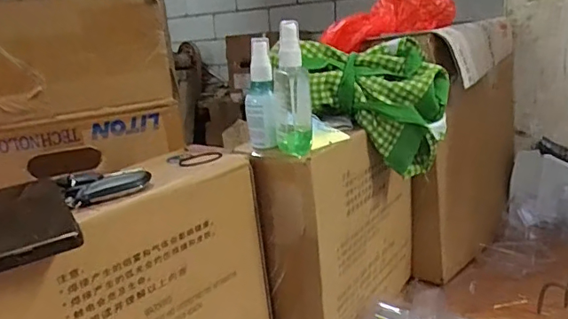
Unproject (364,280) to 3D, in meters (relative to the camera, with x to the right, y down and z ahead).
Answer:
(0.104, 0.157, 0.664)

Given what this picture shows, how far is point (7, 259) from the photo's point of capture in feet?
1.110

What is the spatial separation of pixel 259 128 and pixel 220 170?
0.079 meters

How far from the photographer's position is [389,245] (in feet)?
2.365

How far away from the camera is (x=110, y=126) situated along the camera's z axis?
67.6cm

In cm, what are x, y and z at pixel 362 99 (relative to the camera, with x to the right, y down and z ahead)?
(9.7, -7.4, 63.2)

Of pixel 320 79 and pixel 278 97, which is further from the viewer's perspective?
pixel 320 79

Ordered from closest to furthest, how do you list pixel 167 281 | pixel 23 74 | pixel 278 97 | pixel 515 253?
pixel 167 281
pixel 278 97
pixel 23 74
pixel 515 253

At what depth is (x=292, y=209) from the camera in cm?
55.7

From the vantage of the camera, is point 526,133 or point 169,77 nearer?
point 169,77

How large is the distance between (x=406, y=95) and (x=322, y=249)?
0.695ft

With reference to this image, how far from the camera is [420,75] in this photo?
61.7cm

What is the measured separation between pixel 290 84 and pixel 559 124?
0.667m

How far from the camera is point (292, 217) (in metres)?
0.559

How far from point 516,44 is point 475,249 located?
0.410 metres

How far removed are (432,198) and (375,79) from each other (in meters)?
0.241

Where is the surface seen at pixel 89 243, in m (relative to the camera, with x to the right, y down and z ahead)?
(-0.157, 0.068, 0.413)

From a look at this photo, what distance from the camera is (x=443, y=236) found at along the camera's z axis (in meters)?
0.787

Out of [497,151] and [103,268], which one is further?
[497,151]

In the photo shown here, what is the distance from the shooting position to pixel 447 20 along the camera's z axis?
777 mm

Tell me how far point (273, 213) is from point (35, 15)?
0.409 m

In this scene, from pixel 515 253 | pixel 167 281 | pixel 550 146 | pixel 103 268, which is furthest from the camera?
pixel 550 146

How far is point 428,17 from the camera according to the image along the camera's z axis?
769mm
